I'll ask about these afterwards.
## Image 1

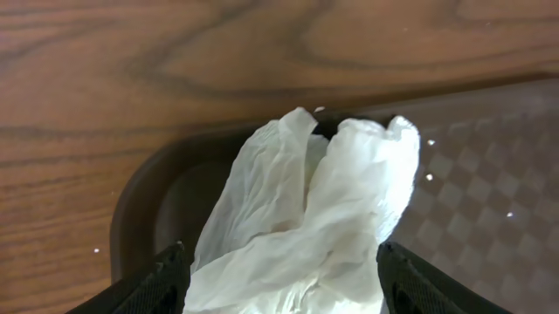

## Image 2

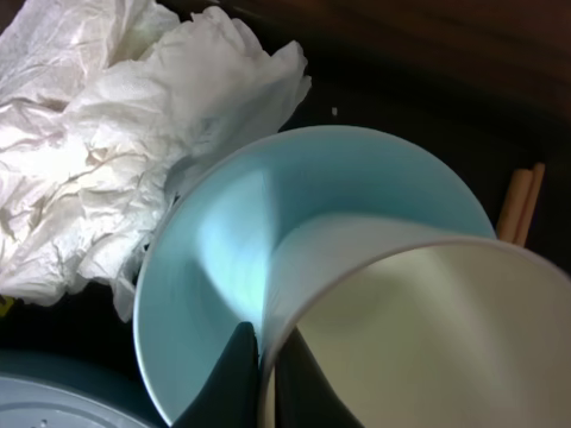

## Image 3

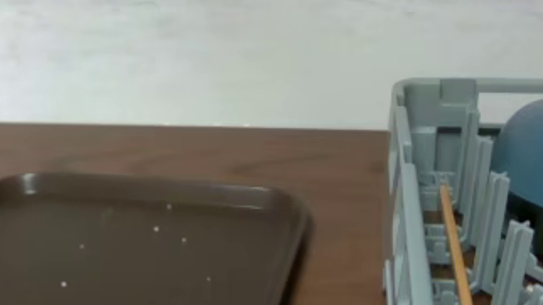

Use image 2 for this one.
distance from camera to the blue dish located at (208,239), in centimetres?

14.5 centimeters.

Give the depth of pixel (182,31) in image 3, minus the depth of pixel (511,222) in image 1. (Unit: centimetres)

45.0 centimeters.

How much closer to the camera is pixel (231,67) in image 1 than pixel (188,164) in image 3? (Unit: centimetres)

38.8 centimeters.

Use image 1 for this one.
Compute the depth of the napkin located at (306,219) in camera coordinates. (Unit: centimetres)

12.0 centimeters.

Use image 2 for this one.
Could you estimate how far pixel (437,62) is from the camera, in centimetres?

16.9 centimeters.

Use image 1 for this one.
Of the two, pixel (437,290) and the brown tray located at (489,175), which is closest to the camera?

Pixel (437,290).

